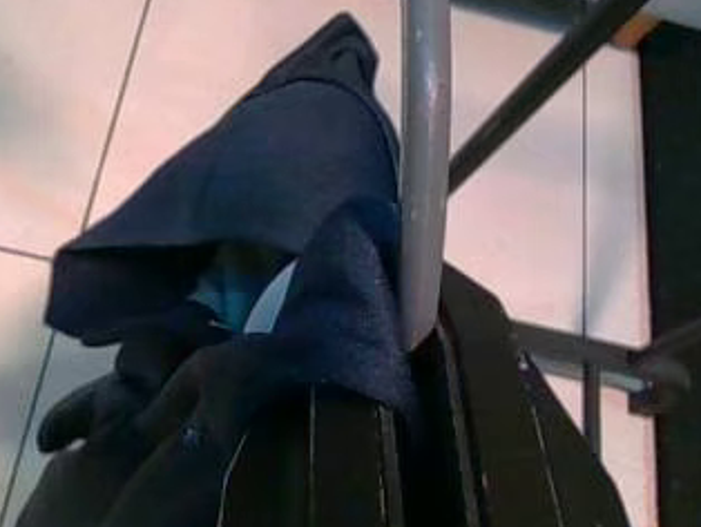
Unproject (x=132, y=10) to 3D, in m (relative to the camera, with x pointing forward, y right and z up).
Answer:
(0.928, -0.232, 0.268)

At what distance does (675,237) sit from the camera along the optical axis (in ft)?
3.29

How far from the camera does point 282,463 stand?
2.88 inches

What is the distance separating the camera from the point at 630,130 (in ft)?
3.44

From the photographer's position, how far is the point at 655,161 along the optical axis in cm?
103.2

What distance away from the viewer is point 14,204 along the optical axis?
83.7cm

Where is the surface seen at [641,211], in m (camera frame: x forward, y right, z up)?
(1.015, 0.320, 0.059)

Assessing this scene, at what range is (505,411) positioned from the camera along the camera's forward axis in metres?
0.08

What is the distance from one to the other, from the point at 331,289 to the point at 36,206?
815 millimetres

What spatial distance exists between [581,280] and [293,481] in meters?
0.93

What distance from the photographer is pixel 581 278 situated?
3.166ft

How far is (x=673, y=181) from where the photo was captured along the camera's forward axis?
102.8 cm

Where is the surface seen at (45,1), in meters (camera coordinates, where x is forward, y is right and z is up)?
(0.905, -0.319, 0.273)

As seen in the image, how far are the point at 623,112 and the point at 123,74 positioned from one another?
22.46 inches

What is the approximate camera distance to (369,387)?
0.08 metres
